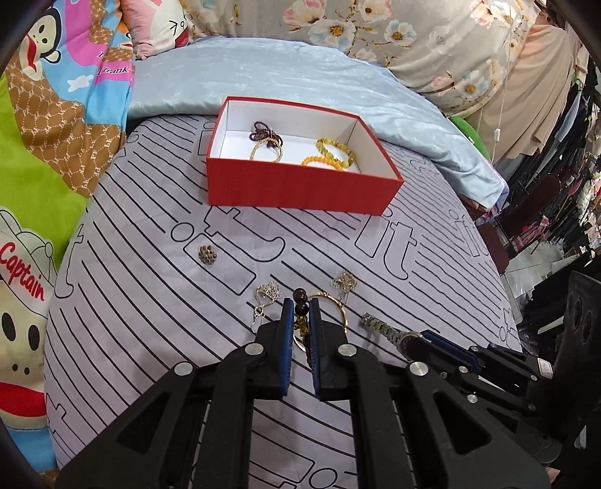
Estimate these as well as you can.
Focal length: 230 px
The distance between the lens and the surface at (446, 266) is 11.3 in.
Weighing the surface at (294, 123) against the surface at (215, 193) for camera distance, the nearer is the surface at (215, 193).
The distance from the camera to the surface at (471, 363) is 4.3 in.
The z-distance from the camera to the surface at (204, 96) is 13.2 in.
